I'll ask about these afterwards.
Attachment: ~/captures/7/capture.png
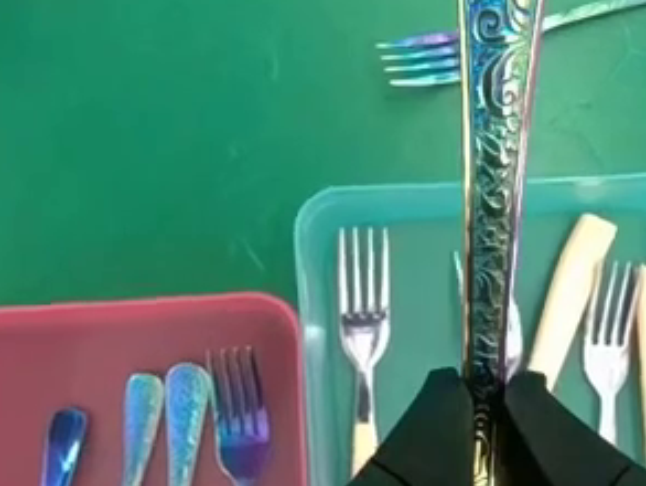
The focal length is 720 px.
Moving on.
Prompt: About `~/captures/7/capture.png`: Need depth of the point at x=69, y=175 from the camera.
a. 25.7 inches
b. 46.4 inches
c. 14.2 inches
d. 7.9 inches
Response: c. 14.2 inches

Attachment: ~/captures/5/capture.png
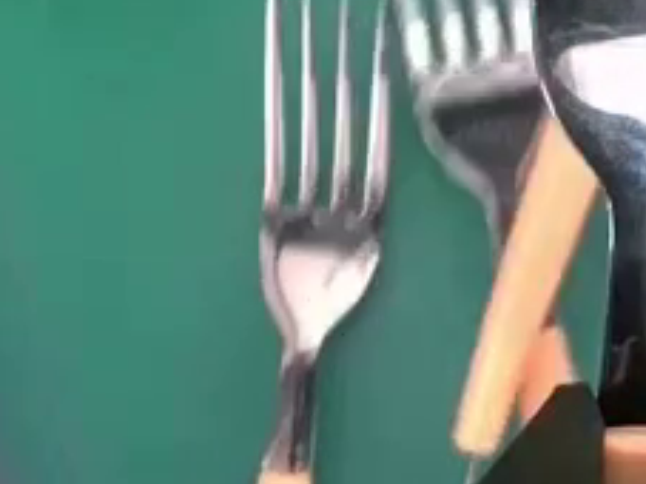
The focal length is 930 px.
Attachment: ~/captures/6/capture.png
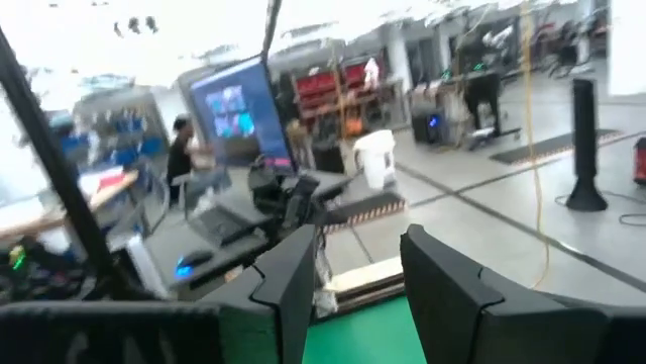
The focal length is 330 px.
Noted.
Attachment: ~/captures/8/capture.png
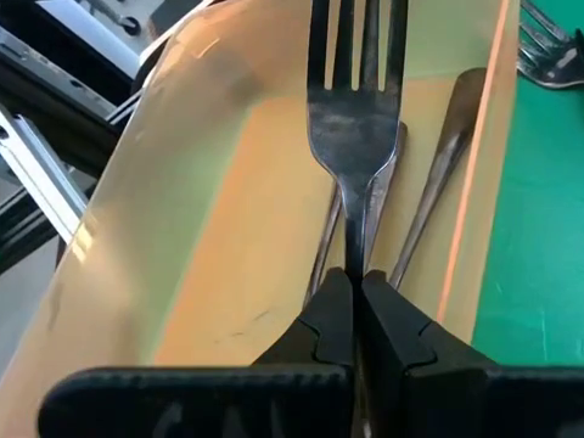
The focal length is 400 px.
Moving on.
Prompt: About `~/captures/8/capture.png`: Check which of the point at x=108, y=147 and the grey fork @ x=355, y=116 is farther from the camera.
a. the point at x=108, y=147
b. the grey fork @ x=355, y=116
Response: a. the point at x=108, y=147

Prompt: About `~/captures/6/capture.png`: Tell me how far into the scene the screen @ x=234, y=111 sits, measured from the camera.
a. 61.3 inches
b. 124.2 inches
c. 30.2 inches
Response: a. 61.3 inches

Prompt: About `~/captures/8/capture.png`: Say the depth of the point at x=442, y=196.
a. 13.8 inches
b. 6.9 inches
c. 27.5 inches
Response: b. 6.9 inches

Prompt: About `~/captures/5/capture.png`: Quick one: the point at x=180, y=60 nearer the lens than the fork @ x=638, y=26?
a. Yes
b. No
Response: b. No

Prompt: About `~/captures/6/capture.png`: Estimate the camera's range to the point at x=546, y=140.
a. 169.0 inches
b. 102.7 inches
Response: a. 169.0 inches

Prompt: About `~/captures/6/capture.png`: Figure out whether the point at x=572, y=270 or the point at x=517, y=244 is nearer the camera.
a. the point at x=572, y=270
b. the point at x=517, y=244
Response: a. the point at x=572, y=270

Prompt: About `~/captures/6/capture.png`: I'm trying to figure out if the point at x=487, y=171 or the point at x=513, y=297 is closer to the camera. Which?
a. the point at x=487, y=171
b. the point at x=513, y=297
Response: b. the point at x=513, y=297

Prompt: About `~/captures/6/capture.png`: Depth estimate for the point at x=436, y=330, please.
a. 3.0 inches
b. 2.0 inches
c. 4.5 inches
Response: a. 3.0 inches

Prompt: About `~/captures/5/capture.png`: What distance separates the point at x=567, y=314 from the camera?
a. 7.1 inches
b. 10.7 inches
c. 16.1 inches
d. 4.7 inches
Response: a. 7.1 inches

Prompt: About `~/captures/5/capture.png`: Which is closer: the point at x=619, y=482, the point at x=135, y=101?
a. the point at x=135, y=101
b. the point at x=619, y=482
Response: b. the point at x=619, y=482

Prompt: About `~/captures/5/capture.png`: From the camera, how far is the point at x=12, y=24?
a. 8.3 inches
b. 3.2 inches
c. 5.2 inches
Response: a. 8.3 inches

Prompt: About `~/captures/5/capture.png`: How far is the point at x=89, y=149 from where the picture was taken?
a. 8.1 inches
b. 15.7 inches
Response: a. 8.1 inches

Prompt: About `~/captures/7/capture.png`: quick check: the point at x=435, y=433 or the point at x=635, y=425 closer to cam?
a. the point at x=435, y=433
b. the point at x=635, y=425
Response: a. the point at x=435, y=433

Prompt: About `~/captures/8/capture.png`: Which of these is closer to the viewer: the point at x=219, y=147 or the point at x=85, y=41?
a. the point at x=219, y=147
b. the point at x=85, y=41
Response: a. the point at x=219, y=147

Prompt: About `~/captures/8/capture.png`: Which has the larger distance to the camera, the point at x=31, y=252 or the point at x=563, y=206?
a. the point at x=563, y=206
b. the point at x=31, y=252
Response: b. the point at x=31, y=252

